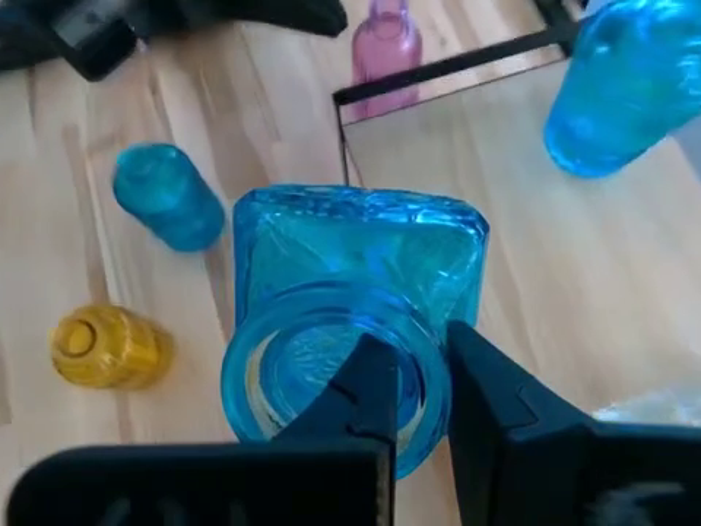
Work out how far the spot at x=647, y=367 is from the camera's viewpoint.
24.6 cm
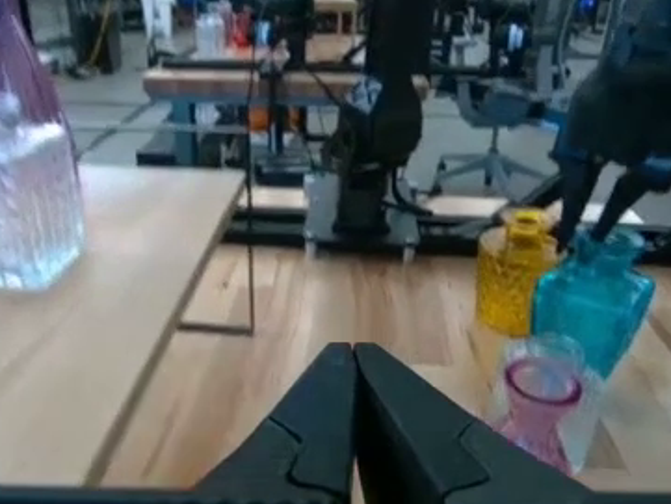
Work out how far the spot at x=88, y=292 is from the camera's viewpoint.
29.2 cm
